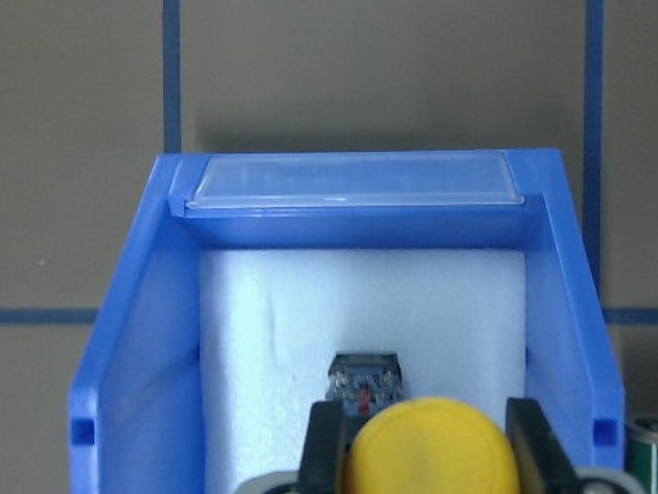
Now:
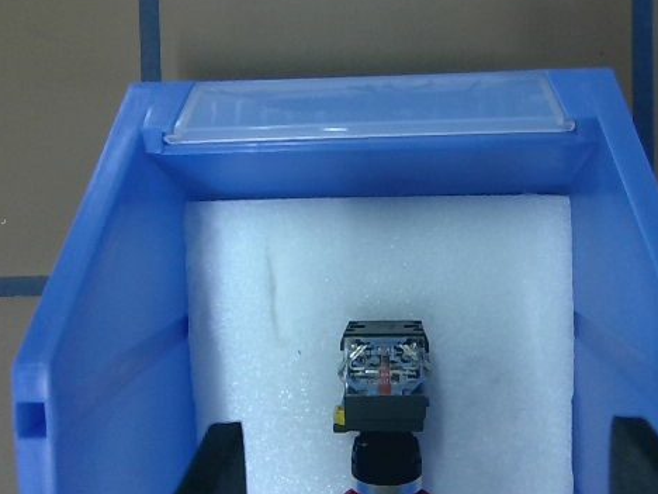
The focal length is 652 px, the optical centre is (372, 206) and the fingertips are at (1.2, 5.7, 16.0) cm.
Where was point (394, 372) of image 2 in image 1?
[371, 395]
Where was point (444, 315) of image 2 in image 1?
[416, 349]
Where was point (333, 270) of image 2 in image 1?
[324, 310]
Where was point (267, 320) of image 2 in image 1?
[267, 350]
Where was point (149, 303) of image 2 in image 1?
[170, 338]
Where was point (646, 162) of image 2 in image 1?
[576, 229]
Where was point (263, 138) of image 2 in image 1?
[268, 205]
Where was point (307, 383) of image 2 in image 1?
[299, 403]
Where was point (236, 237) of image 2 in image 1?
[243, 281]
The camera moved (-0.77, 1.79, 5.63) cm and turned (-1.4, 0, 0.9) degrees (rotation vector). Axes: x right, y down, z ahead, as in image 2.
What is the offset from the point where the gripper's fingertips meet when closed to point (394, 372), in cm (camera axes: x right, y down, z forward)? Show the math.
In image 1: (371, 395)
Lens distortion: small
Corrected for the turn = (371, 395) rotated by (1.4, 0, -0.9) degrees = (374, 378)
Parallax in x = 374 - 394 = -20 px
Pixels from centre = 374 - 372 = 2 px
Depth = (focal length · move right - pixels from centre · move ahead) / parallax = (652 · (-0.77) - 2 · 5.63) / (-20) = (-502.04 - 11.26) / (-20) = -513.3 / (-20) = 25.7 cm
Right of the camera = (x - centre x) · depth / focal length = (394 - 372) · 25.7 / 652 = 0.9 cm
Down from the camera = (y - centre y) · depth / focal length = (372 - 206) · 25.7 / 652 = 6.5 cm
Offset = (right, down, depth) - fingertips = (0.9, 6.5, 25.7) - (1.2, 5.7, 16.0) = (-0.3, 0.8, 9.7) cm
Between the fingers? no
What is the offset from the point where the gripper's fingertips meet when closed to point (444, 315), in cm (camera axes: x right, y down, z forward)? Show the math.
In image 1: (416, 349)
Lens distortion: small
Corrected for the turn = (416, 349) rotated by (1.4, 0, -0.9) degrees = (418, 332)
Parallax in x = 418 - 444 = -26 px
Pixels from centre = 418 - 372 = 46 px
Depth = (focal length · move right - pixels from centre · move ahead) / parallax = (652 · (-0.77) - 46 · 5.63) / (-26) = (-502.04 - 258.98) / (-26) = -761.02 / (-26) = 29.3 cm
Right of the camera = (x - centre x) · depth / focal length = (444 - 372) · 29.3 / 652 = 3.2 cm
Down from the camera = (y - centre y) · depth / focal length = (315 - 206) · 29.3 / 652 = 4.9 cm
Offset = (right, down, depth) - fingertips = (3.2, 4.9, 29.3) - (1.2, 5.7, 16.0) = (2.0, -0.8, 13.3) cm
Between the fingers? no
